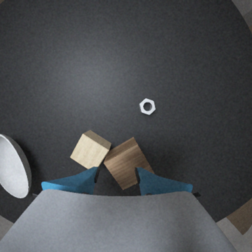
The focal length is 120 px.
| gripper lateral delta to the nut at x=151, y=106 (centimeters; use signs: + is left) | -4.6 |
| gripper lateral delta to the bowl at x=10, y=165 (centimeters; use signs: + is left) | +23.5 |
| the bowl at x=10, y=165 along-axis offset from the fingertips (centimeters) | 4.6 |
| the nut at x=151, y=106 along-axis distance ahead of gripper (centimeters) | 4.4 |
